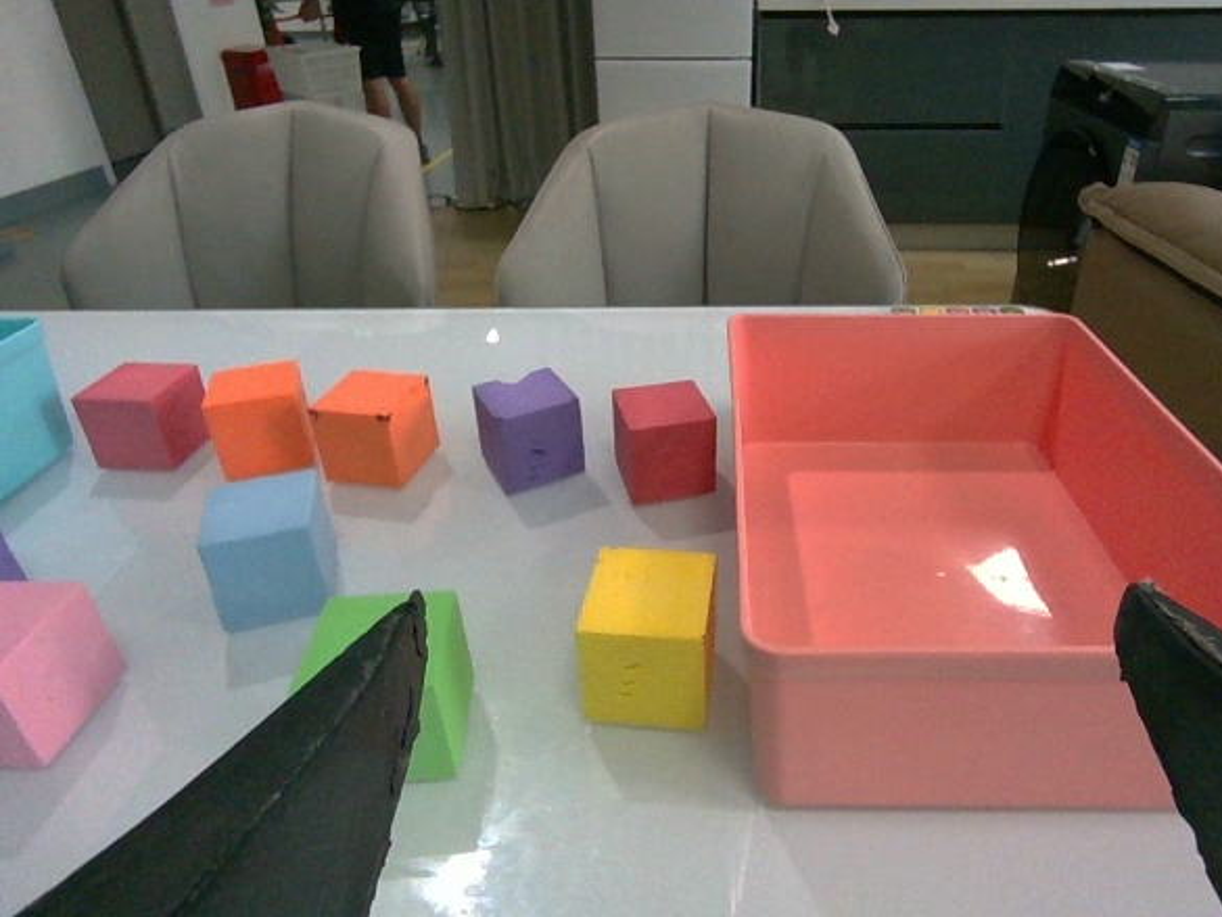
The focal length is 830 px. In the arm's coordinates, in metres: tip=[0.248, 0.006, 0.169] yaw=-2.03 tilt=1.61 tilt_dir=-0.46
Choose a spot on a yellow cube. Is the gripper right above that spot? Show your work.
Yellow cube: at (648, 615)
Going straight down, the gripper lands: below the picture
Gap right in the picture: about -0.024 m
Gap up in the picture: about 0.221 m
Picture right, in the arm's axes = (cos(yaw), sin(yaw)) = (cos(-2.03), sin(-2.03)) = (-0.443, -0.896)
Picture up, in the arm's axes = (-sin(yaw), cos(yaw)) = (0.896, -0.443)
Move = gap right * picture right + gap up * picture up = -0.024 * (-0.443, -0.896) + 0.221 * (0.896, -0.443) = (0.209, -0.076) m
New position = tip + move = (0.248, 0.006) + (0.209, -0.076) = (0.457, -0.070) m
Distance to move = sqrt(0.209^2 + (-0.076)^2) = 0.222 m
Lined up (within 0.02 m)? 0.222 >= 0.02, so no
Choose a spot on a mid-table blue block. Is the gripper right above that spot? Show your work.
Mid-table blue block: at (266, 531)
Going straight down, the gripper lands: below the picture
Gap right in the picture: about -0.230 m
Gap up in the picture: about 0.287 m
Picture right, in the arm's axes = (cos(yaw), sin(yaw)) = (cos(-2.03), sin(-2.03)) = (-0.443, -0.896)
Picture up, in the arm's axes = (-sin(yaw), cos(yaw)) = (0.896, -0.443)
Move = gap right * picture right + gap up * picture up = -0.230 * (-0.443, -0.896) + 0.287 * (0.896, -0.443) = (0.359, 0.079) m
New position = tip + move = (0.248, 0.006) + (0.359, 0.079) = (0.607, 0.085) m
Distance to move = sqrt(0.359^2 + 0.079^2) = 0.368 m
Lined up (within 0.02 m)? 0.368 >= 0.02, so no
